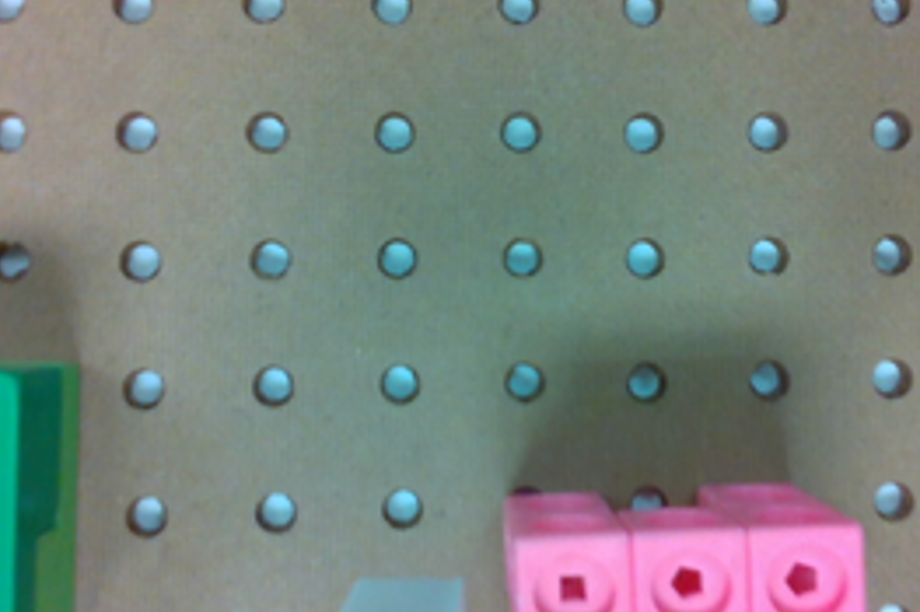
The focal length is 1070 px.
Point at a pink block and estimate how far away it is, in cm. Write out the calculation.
Location: (687, 550)
Opposite edges: (634, 577), (746, 577)
Size in pixels = 746 − 634 = 112 px
Real size ≈ 1.9 cm
Distance from the camera = focal length × real size / size in pixels = 1070 × 1.9 / 112 = 18.2 cm
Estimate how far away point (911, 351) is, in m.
0.221
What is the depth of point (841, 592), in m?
0.182
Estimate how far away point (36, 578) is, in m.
0.195
